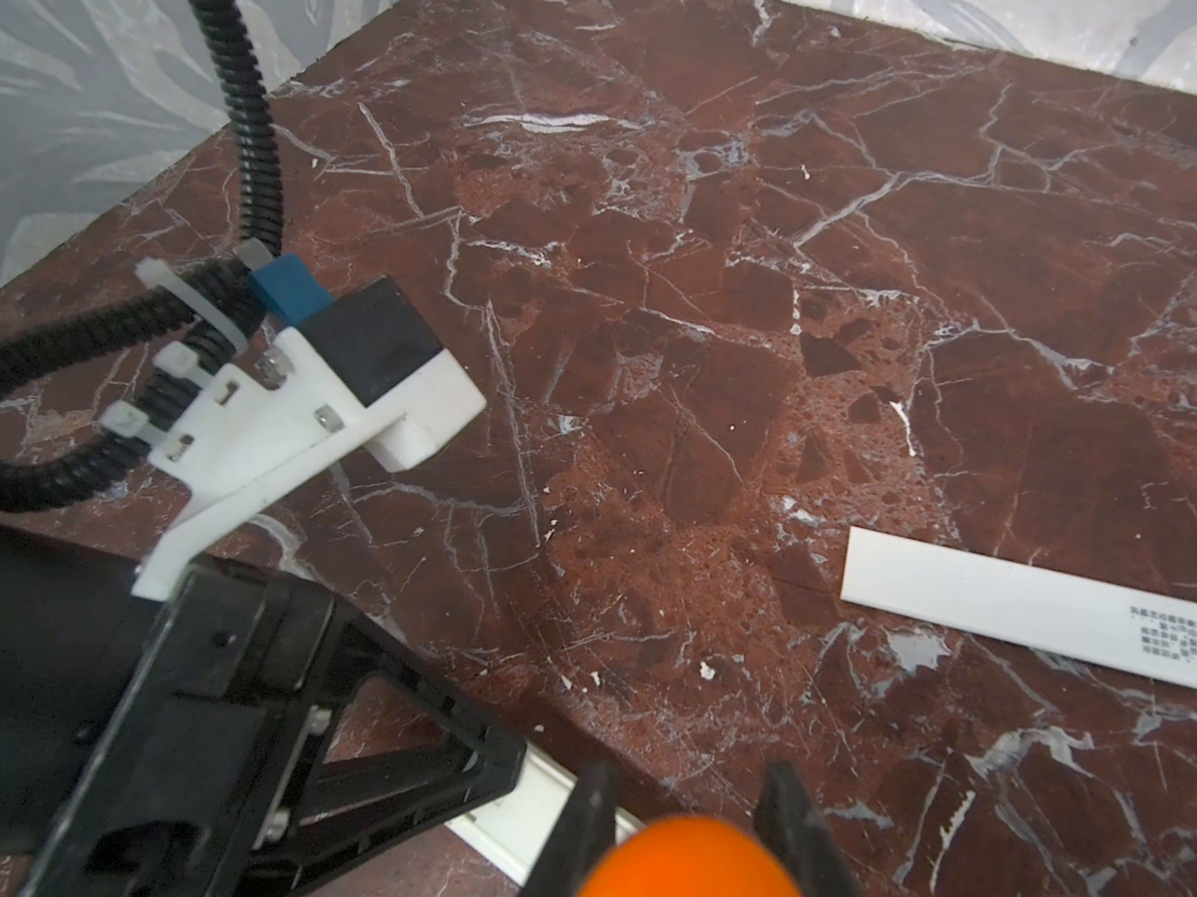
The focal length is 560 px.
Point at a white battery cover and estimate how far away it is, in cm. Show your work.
Pixel: (1066, 622)
Endpoints: (1069, 657), (1088, 579)
Span in the image = sqrt((1088 - 1069)^2 + (657 - 579)^2) = 80 px
Actual span ≈ 2.9 cm
Distance = focal length * actual span / span in the image = 560 * 2.9 / 80 = 20.3 cm
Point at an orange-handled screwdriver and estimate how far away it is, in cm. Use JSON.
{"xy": [687, 894], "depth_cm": 6.0}
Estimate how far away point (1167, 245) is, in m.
0.282
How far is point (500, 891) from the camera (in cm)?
18.4
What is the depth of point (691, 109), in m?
0.366
